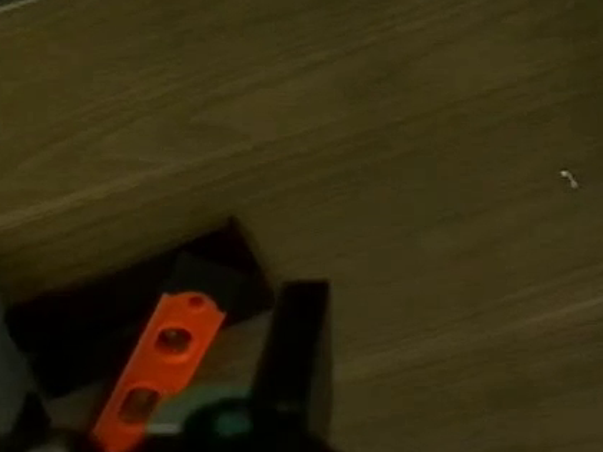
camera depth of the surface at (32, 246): 67.2 centimeters
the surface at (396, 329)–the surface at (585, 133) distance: 17.9 centimeters
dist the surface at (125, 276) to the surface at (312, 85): 16.7 centimeters
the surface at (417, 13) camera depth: 60.7 centimeters
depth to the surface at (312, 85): 62.6 centimeters
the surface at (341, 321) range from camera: 69.2 centimeters
